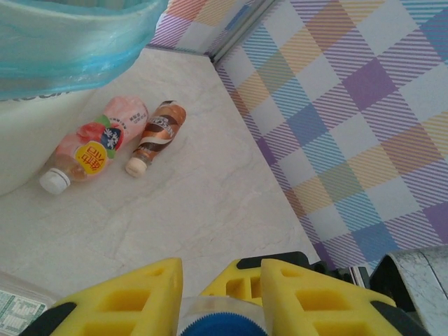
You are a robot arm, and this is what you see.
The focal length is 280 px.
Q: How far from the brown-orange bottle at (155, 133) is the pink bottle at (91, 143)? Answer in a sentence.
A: From the pink bottle at (91, 143) to the brown-orange bottle at (155, 133) it is 12.7cm.
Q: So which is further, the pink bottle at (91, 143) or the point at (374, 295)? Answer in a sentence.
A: Seen from the camera, of the pink bottle at (91, 143) and the point at (374, 295) the further one is the pink bottle at (91, 143).
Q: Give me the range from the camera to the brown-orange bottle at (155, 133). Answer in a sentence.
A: From where the picture was taken, the brown-orange bottle at (155, 133) is about 47.7cm away.
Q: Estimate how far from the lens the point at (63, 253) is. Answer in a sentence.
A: The point at (63, 253) is at a depth of 34.8cm.
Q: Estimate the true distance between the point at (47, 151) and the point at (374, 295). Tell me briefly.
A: Straight-line distance, the point at (47, 151) to the point at (374, 295): 34.0cm.
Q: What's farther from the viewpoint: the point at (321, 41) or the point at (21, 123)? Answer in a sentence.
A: Of the point at (321, 41) and the point at (21, 123), the more remote from the camera is the point at (321, 41).
